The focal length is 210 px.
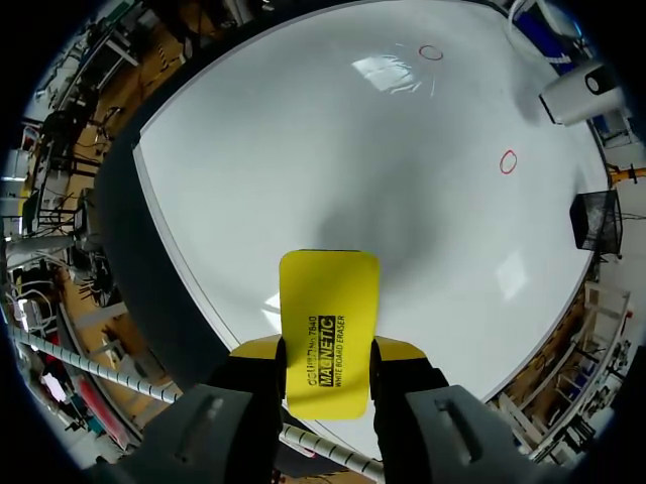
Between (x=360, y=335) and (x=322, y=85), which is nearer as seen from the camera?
(x=360, y=335)

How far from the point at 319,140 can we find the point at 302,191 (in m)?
0.05

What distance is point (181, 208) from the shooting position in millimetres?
177

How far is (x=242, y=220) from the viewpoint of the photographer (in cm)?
17.5

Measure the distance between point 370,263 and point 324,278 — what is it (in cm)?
2.2

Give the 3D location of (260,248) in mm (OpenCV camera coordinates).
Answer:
(-57, 1, 176)

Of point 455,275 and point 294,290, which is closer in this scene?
point 294,290

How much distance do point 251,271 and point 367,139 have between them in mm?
154

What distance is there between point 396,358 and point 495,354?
211mm

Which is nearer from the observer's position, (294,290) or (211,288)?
(294,290)

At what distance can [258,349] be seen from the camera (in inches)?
3.41

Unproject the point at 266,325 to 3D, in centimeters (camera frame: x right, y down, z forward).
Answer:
(-5.6, 7.2, 18.0)

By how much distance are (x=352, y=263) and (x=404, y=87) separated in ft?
0.63

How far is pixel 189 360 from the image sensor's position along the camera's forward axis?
0.19 metres

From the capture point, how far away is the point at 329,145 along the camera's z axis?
0.17 m

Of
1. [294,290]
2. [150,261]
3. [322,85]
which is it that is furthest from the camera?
[150,261]

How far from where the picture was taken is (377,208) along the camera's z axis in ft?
0.56

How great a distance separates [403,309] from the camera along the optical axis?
0.17 m

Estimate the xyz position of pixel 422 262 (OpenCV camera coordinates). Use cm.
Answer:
(8.1, 1.4, 17.0)

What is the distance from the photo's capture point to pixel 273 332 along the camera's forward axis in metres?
0.18

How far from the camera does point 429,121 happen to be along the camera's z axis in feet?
0.53

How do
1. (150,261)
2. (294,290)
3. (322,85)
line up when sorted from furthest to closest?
(150,261) → (322,85) → (294,290)

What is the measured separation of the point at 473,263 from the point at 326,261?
0.16 m
